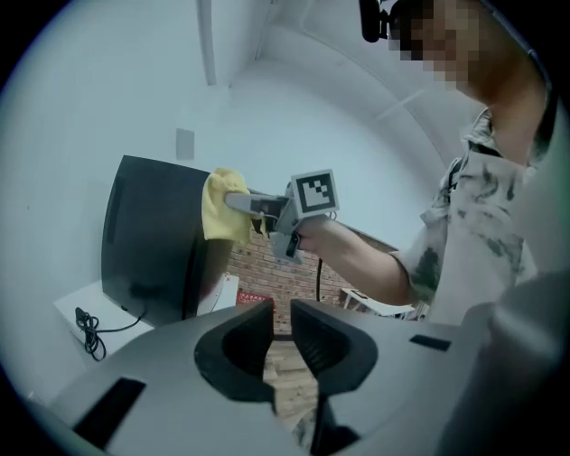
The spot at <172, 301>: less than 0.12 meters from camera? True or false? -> False.
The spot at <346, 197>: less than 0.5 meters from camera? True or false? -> False.
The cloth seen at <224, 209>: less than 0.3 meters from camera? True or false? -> True.
